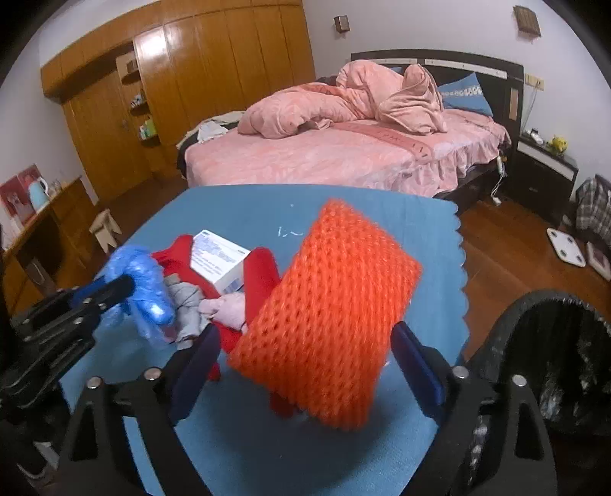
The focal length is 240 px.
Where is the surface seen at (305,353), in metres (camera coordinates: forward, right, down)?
(0.131, 0.000, 0.054)

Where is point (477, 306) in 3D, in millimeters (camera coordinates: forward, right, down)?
(711, 658, 173)

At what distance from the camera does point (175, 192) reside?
2065mm

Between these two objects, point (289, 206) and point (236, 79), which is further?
point (236, 79)

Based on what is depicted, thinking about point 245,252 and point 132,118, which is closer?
point 245,252

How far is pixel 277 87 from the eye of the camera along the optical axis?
8.520ft

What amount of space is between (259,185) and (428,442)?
0.477 m

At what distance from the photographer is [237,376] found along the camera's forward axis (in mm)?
182

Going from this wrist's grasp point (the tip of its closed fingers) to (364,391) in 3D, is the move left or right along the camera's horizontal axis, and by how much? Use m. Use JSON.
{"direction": "right", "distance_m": 0.036}

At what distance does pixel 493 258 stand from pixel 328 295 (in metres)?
1.113

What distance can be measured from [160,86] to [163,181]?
125.9 cm

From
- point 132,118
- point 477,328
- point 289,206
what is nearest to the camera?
point 289,206

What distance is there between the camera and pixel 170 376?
0.215ft

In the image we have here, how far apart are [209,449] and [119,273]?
0.163m

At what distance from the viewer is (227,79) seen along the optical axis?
2.189m

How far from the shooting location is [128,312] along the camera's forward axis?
158mm

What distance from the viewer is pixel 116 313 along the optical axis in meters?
0.155

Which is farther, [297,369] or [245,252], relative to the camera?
[245,252]

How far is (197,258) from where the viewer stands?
256 mm

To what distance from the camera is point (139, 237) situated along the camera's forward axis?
0.402 metres

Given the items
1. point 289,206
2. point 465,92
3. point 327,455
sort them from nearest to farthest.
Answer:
1. point 327,455
2. point 289,206
3. point 465,92

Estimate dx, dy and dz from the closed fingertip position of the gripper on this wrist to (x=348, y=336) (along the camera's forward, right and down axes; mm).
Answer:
(10, 25, 10)

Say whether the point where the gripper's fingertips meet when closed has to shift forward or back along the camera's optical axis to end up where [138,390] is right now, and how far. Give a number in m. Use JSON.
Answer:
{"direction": "back", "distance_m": 0.075}

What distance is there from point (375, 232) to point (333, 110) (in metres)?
1.021

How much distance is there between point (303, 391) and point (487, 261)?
1.102 m

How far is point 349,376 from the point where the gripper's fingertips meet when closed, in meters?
0.043

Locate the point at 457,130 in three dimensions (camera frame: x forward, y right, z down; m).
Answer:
(0.877, 0.777, -0.667)
